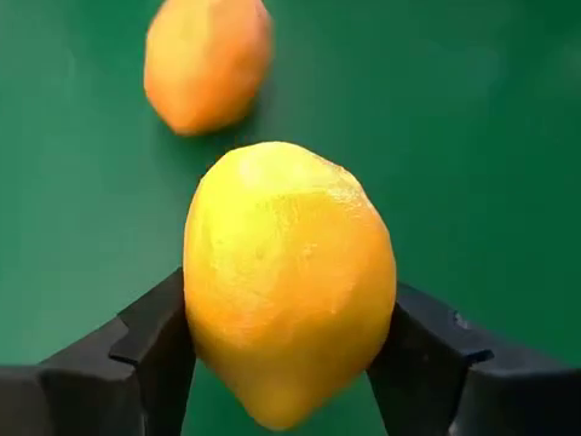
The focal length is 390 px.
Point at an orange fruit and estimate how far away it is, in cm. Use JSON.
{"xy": [289, 265], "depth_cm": 7.2}
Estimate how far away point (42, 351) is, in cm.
14.9
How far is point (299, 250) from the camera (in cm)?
7.3
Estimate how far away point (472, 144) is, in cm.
20.4
